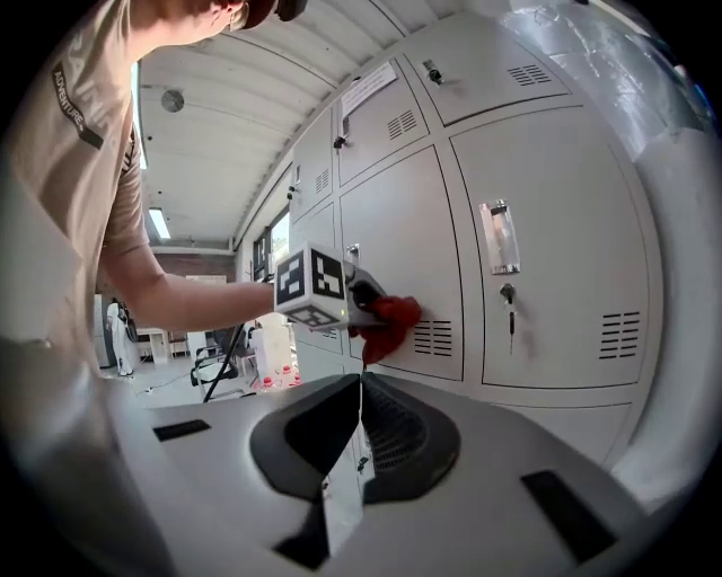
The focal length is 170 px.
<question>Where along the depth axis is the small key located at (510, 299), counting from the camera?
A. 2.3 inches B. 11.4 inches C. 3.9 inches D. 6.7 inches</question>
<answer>D</answer>
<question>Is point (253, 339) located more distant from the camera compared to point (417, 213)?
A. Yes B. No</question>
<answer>A</answer>
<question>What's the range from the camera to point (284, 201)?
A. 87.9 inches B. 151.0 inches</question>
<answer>A</answer>
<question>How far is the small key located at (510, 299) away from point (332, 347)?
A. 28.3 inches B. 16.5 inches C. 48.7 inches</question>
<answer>B</answer>
